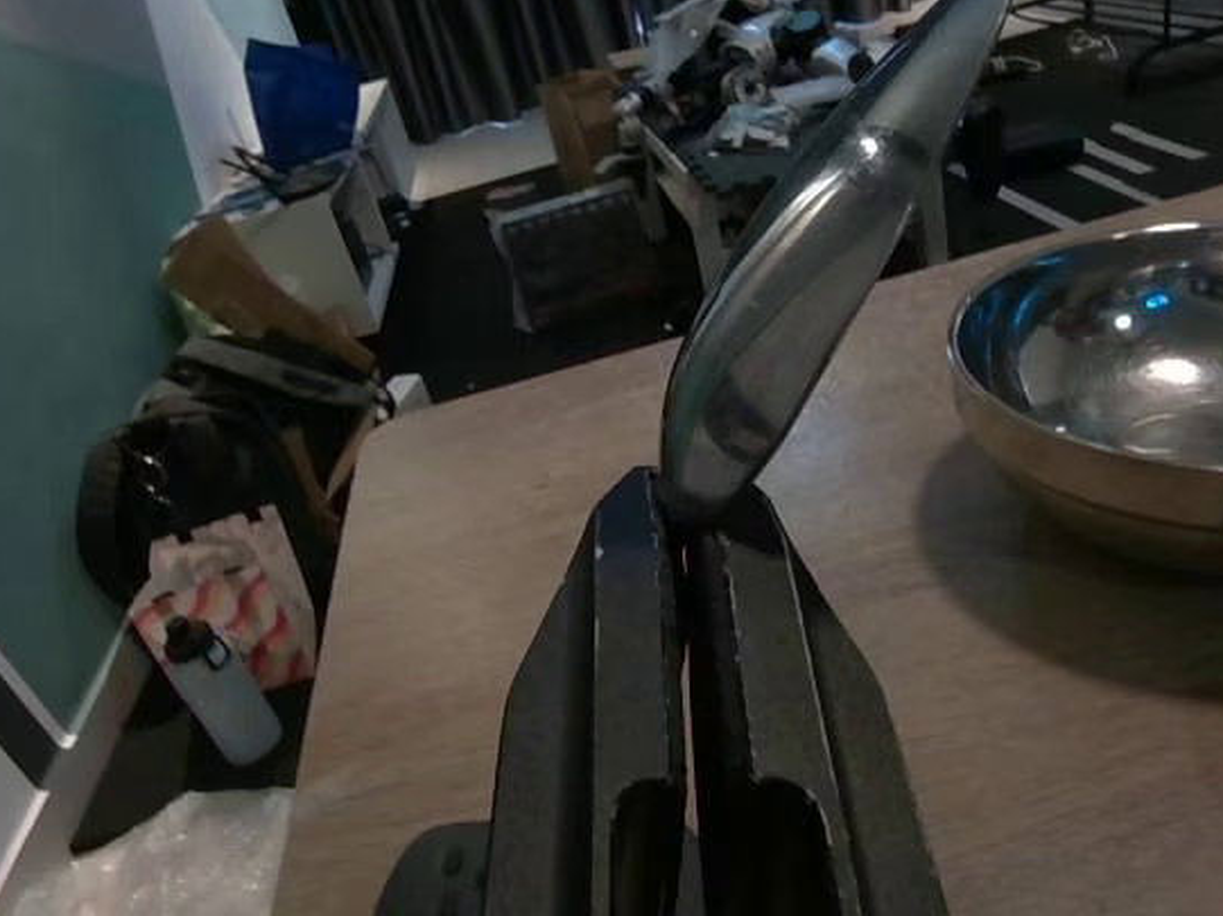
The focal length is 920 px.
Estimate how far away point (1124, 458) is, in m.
0.260
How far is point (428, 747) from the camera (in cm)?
32.3
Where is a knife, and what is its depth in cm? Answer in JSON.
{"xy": [823, 240], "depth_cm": 7.8}
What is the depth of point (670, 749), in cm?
6.8
